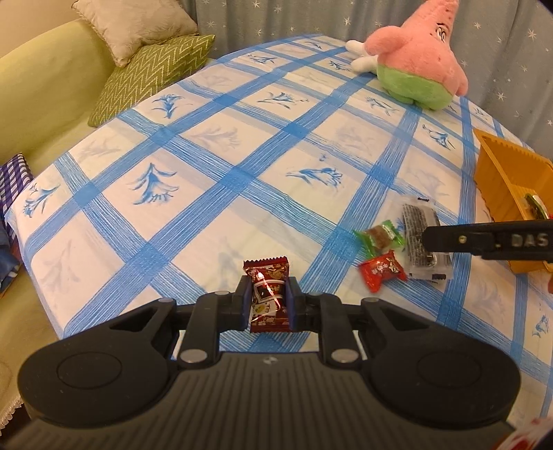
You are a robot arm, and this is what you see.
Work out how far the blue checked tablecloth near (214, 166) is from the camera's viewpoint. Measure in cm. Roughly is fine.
25 cm
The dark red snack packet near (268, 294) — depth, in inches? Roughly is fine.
6 in
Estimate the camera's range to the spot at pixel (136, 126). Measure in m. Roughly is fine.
0.29 m
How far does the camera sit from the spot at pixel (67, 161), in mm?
248 mm
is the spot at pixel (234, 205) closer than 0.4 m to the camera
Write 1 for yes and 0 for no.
1
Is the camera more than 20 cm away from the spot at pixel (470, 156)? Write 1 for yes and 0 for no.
1
